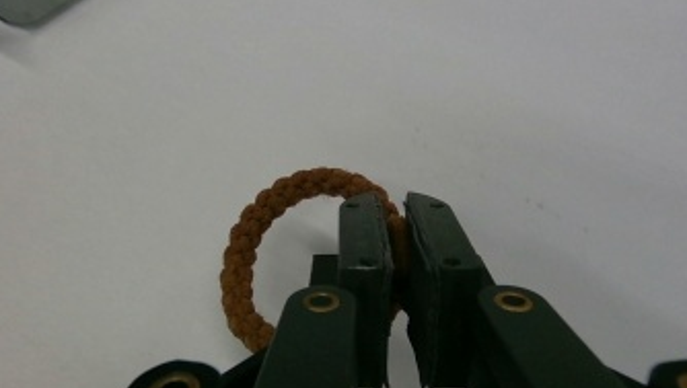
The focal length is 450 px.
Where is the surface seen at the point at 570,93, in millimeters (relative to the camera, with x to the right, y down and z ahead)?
(91, -41, 178)

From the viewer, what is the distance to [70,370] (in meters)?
0.132

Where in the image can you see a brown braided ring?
(254,241)

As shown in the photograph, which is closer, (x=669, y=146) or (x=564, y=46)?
(x=669, y=146)

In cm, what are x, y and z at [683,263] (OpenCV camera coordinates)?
(10.5, 2.2, 13.5)

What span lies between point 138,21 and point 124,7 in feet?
0.056

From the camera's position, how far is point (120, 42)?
0.219 m

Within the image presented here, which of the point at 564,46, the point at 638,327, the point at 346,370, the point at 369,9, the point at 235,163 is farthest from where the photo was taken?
the point at 369,9

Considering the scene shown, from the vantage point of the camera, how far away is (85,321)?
0.141m

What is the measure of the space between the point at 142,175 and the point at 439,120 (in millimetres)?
116

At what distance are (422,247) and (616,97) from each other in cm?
14.0

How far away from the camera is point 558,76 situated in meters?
0.183

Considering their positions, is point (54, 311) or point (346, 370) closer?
point (346, 370)

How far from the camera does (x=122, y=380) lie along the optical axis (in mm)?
129

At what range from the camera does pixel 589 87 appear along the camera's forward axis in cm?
17.9

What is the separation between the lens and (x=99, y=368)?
132 mm

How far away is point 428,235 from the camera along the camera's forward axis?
0.276ft

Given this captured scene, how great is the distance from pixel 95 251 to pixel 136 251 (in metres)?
0.015
